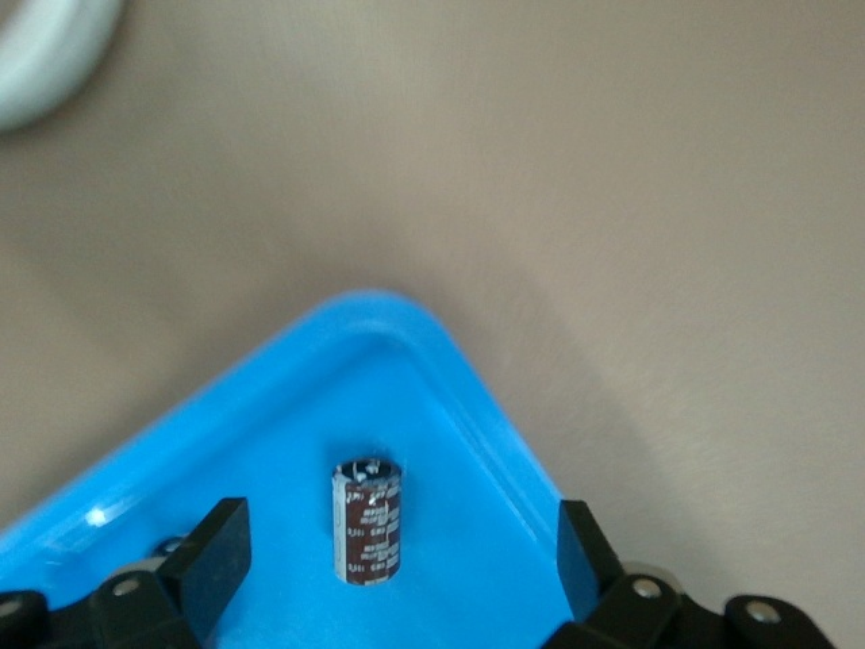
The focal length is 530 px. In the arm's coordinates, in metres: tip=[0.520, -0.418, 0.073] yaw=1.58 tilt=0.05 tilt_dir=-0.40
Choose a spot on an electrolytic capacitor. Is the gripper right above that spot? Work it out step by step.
Electrolytic capacitor: at (368, 486)
Spot straight below the gripper: (417, 444)
Offset right in the picture ≈ -0.020 m
Offset up in the picture ≈ -0.012 m
Picture right, in the arm's axes = (cos(yaw), sin(yaw)) = (cos(1.58), sin(1.58)) = (-0.009, 1.000)
Picture up, in the arm's axes = (-sin(yaw), cos(yaw)) = (-1.000, -0.009)
Move = offset right * picture right + offset up * picture up = -0.020 * (-0.009, 1.000) + (-0.012) * (-1.000, -0.009) = (0.012, -0.020) m
Goal = tip + move = (0.520, -0.418) + (0.012, -0.020) = (0.532, -0.438) m
Length of the move = sqrt(0.012^2 + (-0.020)^2) = 0.023 m
Lined up (within 0.02 m)? 0.023 >= 0.02, so no
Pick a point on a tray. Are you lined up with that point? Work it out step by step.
Tray: at (365, 379)
Spot straight below the gripper: (417, 444)
Offset right in the picture ≈ -0.023 m
Offset up in the picture ≈ 0.031 m
Picture right, in the arm's axes = (cos(yaw), sin(yaw)) = (cos(1.58), sin(1.58)) = (-0.009, 1.000)
Picture up, in the arm's axes = (-sin(yaw), cos(yaw)) = (-1.000, -0.009)
Move = offset right * picture right + offset up * picture up = -0.023 * (-0.009, 1.000) + 0.031 * (-1.000, -0.009) = (-0.031, -0.023) m
Goal = tip + move = (0.520, -0.418) + (-0.031, -0.023) = (0.489, -0.441) m
Length of the move = sqrt((-0.031)^2 + (-0.023)^2) = 0.039 m
Lined up (within 0.02 m)? 0.039 >= 0.02, so no
